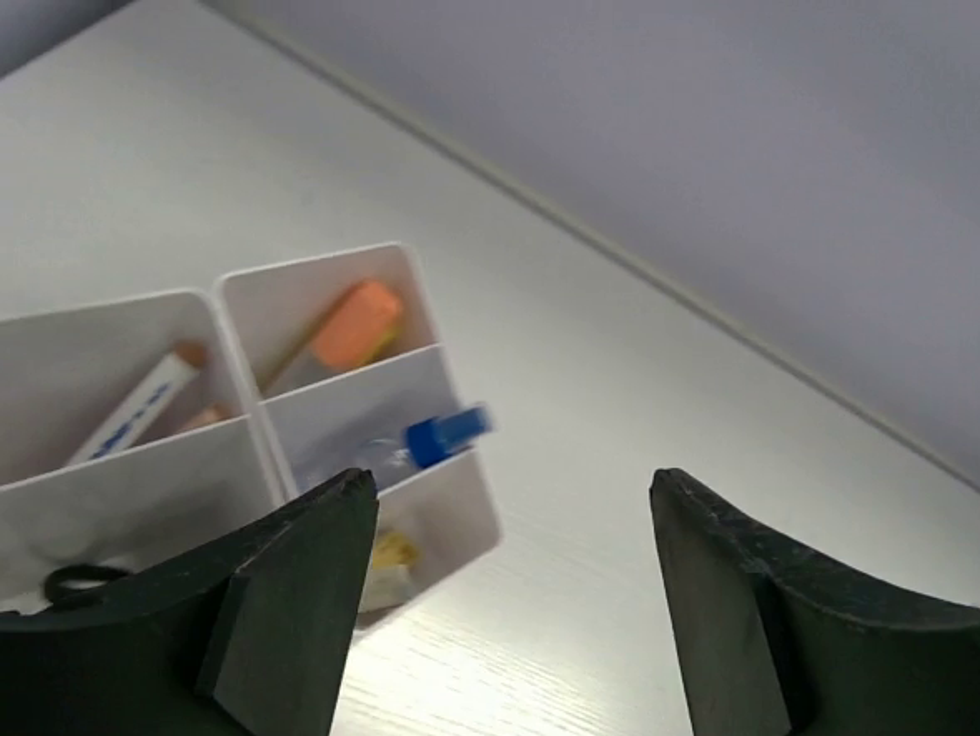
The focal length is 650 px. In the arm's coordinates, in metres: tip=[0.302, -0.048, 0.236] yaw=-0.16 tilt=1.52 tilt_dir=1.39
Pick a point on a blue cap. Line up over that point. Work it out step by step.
Blue cap: at (435, 440)
Where the gripper would land: (295, 689)
Offset right in the picture: about 0.024 m
Offset up in the picture: about 0.095 m
Picture right, in the arm's axes = (cos(yaw), sin(yaw)) = (cos(-0.16), sin(-0.16)) = (0.987, -0.159)
Picture up, in the arm's axes = (-sin(yaw), cos(yaw)) = (0.159, 0.987)
Move = offset right * picture right + offset up * picture up = 0.024 * (0.987, -0.159) + 0.095 * (0.159, 0.987) = (0.039, 0.090) m
Goal = tip + move = (0.302, -0.048) + (0.039, 0.090) = (0.341, 0.042) m
Length of the move = sqrt(0.039^2 + 0.090^2) = 0.098 m
Already lined up (within 0.02 m)? 0.098 >= 0.02, so no
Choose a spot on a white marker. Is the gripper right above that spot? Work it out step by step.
White marker: at (178, 365)
Where the gripper would land: (295, 689)
Offset right in the picture: about -0.088 m
Offset up in the picture: about 0.091 m
Picture right, in the arm's axes = (cos(yaw), sin(yaw)) = (cos(-0.16), sin(-0.16)) = (0.987, -0.159)
Picture up, in the arm's axes = (-sin(yaw), cos(yaw)) = (0.159, 0.987)
Move = offset right * picture right + offset up * picture up = -0.088 * (0.987, -0.159) + 0.091 * (0.159, 0.987) = (-0.072, 0.104) m
Goal = tip + move = (0.302, -0.048) + (-0.072, 0.104) = (0.230, 0.056) m
Length of the move = sqrt((-0.072)^2 + 0.104^2) = 0.126 m
Lined up (within 0.02 m)? 0.126 >= 0.02, so no
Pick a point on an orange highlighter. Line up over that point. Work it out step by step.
Orange highlighter: at (360, 325)
Where the gripper would land: (295, 689)
Offset right in the picture: about -0.022 m (measured parallel to the ground, though from here the point appears right of the landing spot)
Offset up in the picture: about 0.137 m
Picture right, in the arm's axes = (cos(yaw), sin(yaw)) = (cos(-0.16), sin(-0.16)) = (0.987, -0.159)
Picture up, in the arm's axes = (-sin(yaw), cos(yaw)) = (0.159, 0.987)
Move = offset right * picture right + offset up * picture up = -0.022 * (0.987, -0.159) + 0.137 * (0.159, 0.987) = (0.000, 0.139) m
Goal = tip + move = (0.302, -0.048) + (0.000, 0.139) = (0.302, 0.091) m
Length of the move = sqrt(0.000^2 + 0.139^2) = 0.139 m
Already lined up (within 0.02 m)? 0.139 >= 0.02, so no
